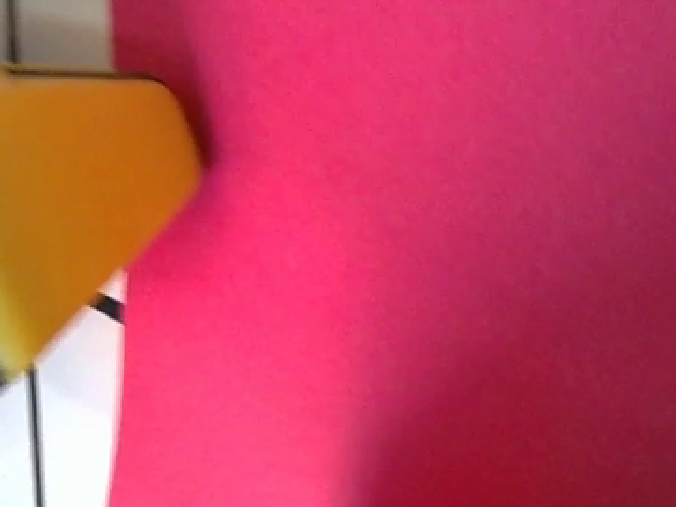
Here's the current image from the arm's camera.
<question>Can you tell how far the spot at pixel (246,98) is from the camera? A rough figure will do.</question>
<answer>0.10 m.</answer>
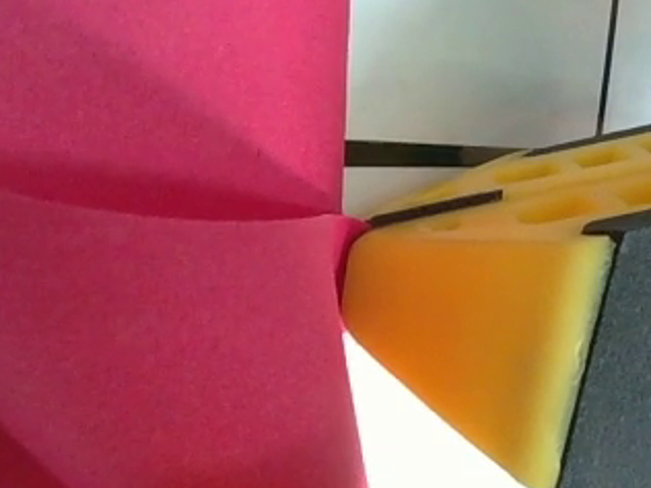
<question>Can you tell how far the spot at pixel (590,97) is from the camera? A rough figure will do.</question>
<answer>0.18 m.</answer>
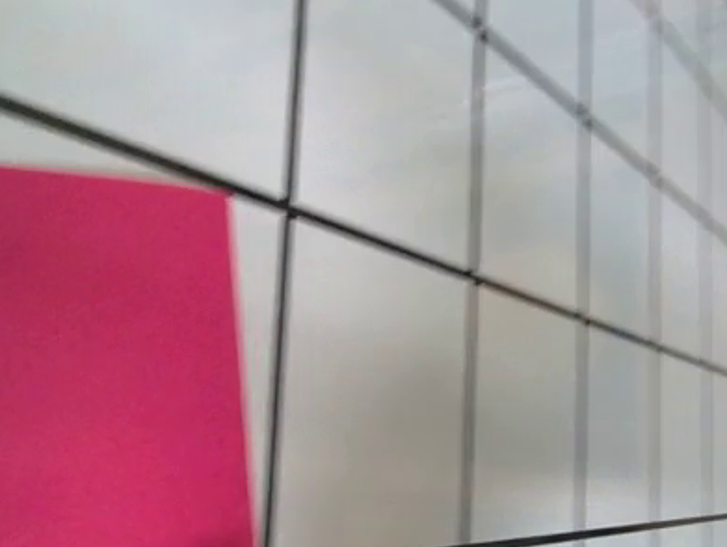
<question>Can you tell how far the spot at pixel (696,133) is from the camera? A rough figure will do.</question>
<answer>0.53 m.</answer>
